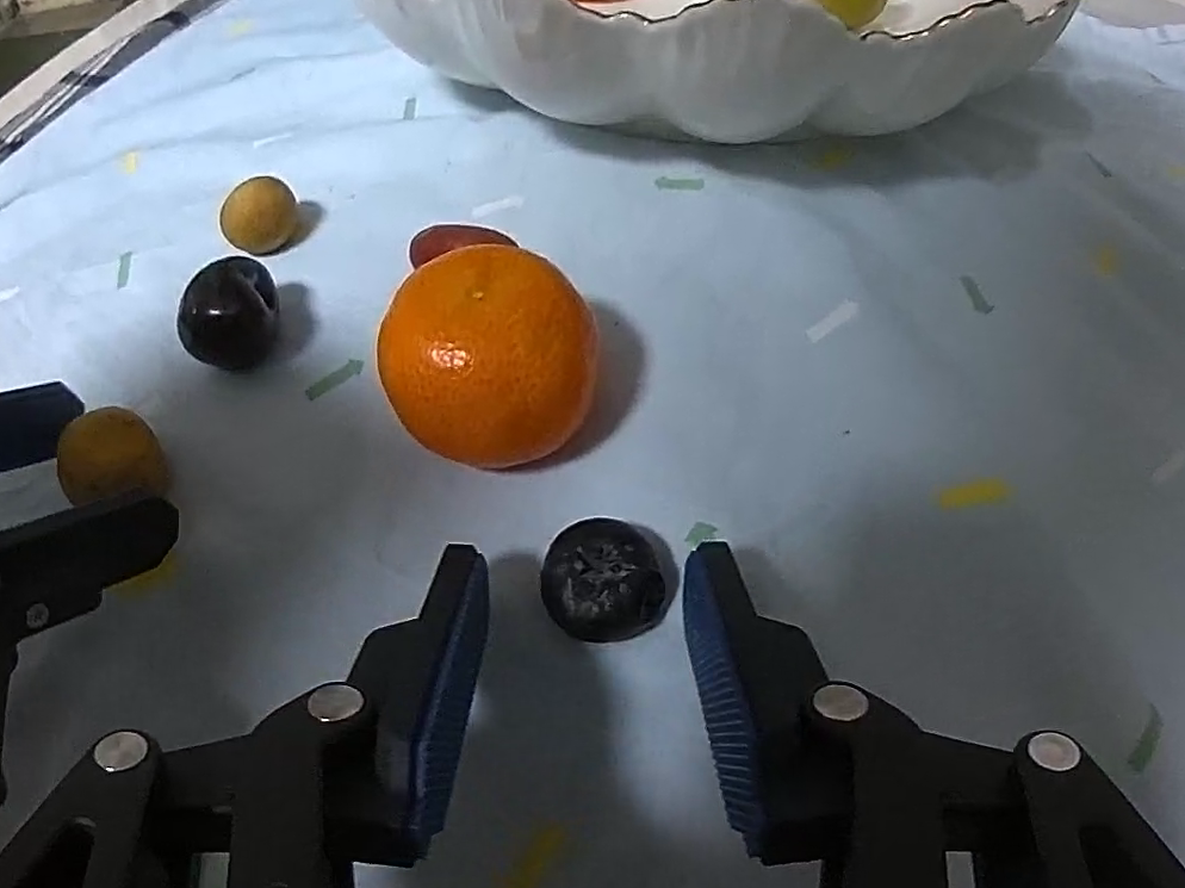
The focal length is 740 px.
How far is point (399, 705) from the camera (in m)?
0.077
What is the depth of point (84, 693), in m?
0.113
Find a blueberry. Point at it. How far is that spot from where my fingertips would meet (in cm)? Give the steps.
Where the fingertips would meet: at (590, 566), depth ≈ 12.9 cm
Blueberry: at (606, 577), depth ≈ 12.0 cm
Ahead = object depth - fingertip depth = 12.0 - 12.9 = -0.9 cm
Right of the fingertips ≈ 0.3 cm
Down from the fingertips ≈ -0.1 cm
Distance = sqrt(ahead^2 + right^2 + down^2) = sqrt((-0.9)^2 + 0.3^2 + (-0.1)^2) = 1.0 cm
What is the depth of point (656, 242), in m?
0.190
